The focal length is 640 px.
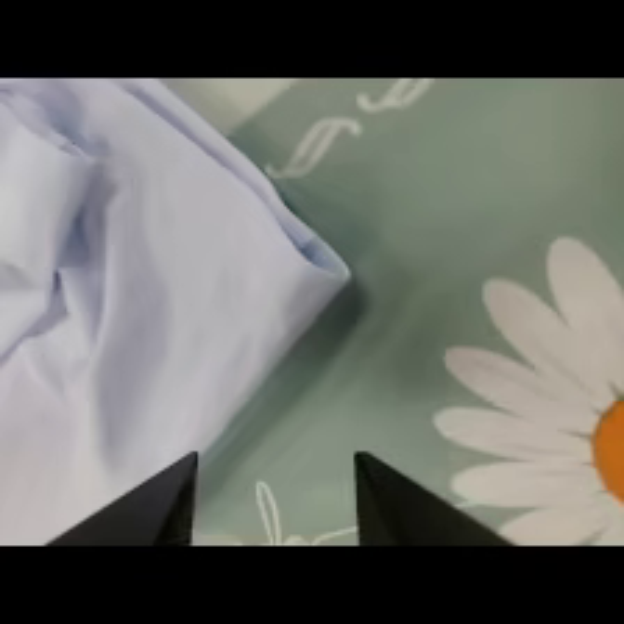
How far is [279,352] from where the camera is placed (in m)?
0.22

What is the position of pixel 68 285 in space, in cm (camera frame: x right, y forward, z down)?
(-8.3, 26.3, -2.5)

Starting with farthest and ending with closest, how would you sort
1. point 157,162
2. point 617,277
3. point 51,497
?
point 51,497, point 157,162, point 617,277

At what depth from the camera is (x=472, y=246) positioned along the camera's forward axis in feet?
0.57

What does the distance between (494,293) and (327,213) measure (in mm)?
55

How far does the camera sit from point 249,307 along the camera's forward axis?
21.7 cm

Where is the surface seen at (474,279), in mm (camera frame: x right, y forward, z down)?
(56, 175, -18)

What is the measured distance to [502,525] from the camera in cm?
19.5

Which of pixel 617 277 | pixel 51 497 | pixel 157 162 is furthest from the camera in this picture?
pixel 51 497

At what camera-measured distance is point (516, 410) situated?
0.593 feet

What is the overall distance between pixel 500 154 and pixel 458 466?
3.64 inches

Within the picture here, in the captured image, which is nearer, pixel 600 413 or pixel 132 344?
pixel 600 413

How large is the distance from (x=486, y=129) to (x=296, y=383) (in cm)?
10.0

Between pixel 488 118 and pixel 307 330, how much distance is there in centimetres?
8.4

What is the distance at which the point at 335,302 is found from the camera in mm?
202

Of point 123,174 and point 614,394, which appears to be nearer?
point 614,394

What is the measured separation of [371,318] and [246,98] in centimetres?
7.9

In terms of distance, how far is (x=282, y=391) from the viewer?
225mm

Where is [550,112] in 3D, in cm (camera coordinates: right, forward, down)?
(6.7, 15.3, -5.6)

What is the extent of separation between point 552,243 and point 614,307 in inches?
0.85

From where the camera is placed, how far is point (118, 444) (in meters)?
0.28

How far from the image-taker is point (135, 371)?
0.864ft
